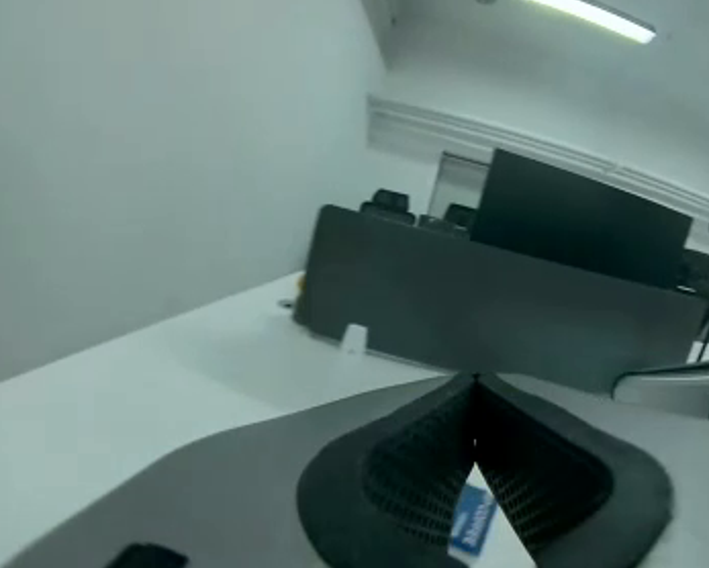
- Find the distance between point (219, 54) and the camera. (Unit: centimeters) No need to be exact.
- about 113 centimeters
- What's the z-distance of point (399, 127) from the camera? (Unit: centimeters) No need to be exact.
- about 335 centimeters
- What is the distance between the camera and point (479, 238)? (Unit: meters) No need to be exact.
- about 0.64 meters
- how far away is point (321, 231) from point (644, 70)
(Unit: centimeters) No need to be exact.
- about 395 centimeters
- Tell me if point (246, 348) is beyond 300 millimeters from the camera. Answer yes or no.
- yes
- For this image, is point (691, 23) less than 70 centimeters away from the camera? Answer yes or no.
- no
